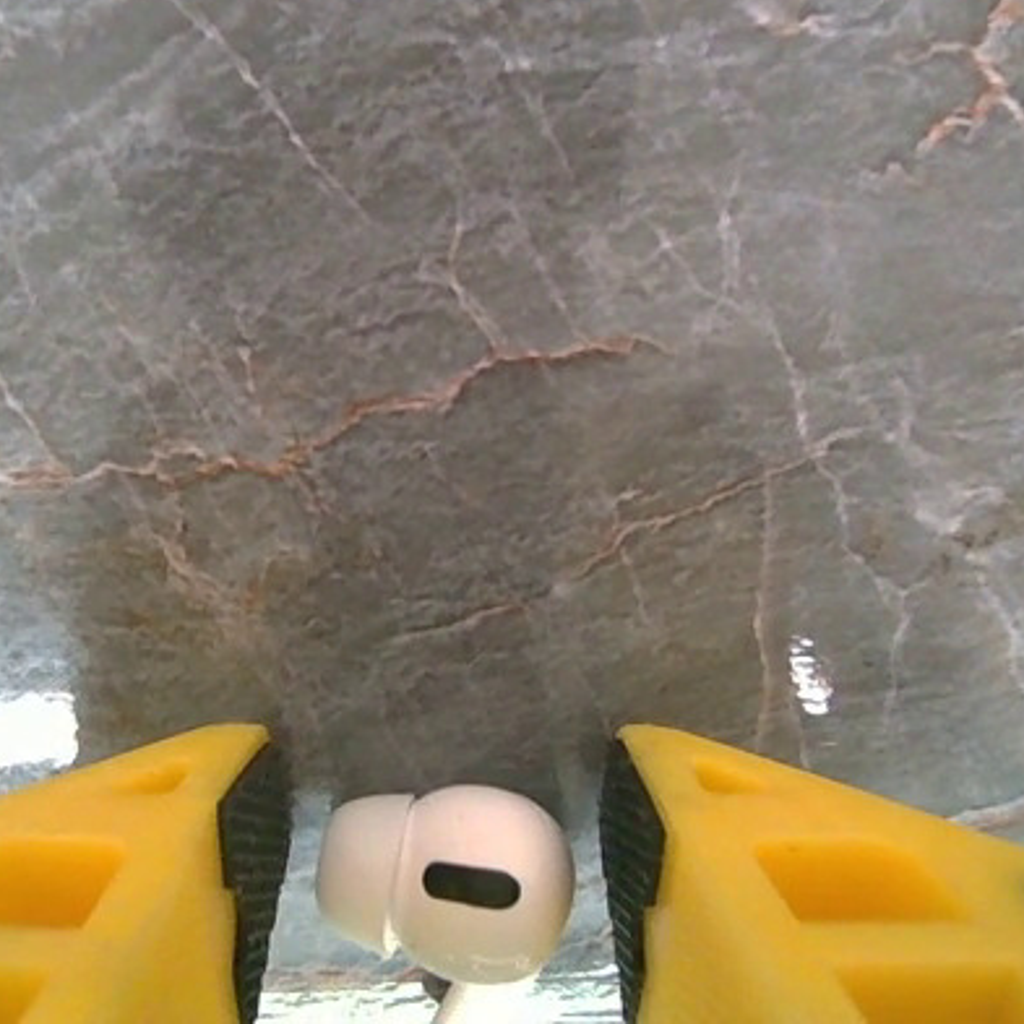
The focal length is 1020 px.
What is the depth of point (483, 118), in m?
0.077
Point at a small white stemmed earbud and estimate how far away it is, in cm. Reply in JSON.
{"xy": [457, 879], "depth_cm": 8.4}
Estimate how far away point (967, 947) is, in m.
0.057
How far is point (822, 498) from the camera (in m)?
0.086
